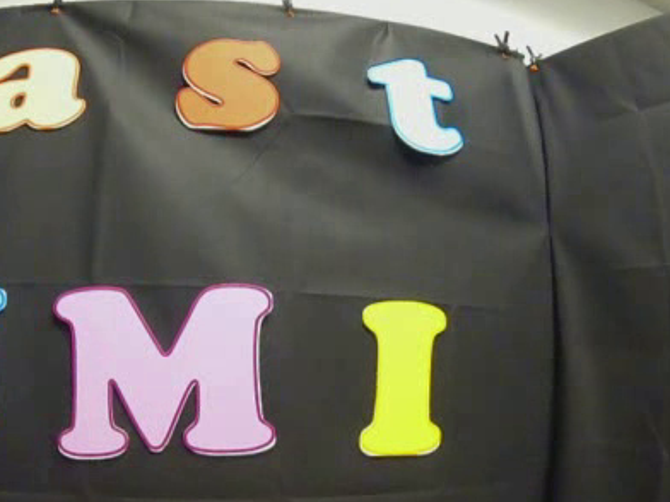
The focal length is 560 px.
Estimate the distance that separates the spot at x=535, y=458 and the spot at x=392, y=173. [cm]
73.8
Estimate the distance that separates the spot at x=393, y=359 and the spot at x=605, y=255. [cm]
53.4
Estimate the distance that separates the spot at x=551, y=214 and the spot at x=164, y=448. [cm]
101.3
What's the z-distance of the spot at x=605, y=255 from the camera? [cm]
108.5
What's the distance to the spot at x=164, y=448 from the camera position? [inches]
32.7
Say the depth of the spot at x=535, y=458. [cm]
104.0
